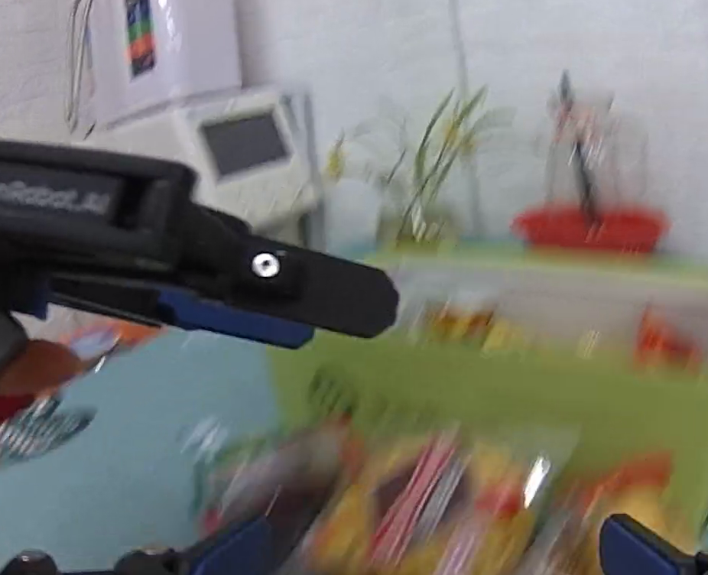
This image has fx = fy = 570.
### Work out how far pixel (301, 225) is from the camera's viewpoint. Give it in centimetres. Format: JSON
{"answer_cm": 102.6}

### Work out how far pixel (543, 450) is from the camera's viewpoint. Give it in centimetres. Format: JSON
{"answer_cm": 26.3}

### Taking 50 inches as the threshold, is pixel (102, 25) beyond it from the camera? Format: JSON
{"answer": false}

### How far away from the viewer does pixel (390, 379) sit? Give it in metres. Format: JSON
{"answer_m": 0.311}

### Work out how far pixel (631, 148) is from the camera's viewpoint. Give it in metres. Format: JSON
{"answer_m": 0.584}

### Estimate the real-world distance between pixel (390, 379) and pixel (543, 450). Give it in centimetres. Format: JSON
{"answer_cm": 9.3}

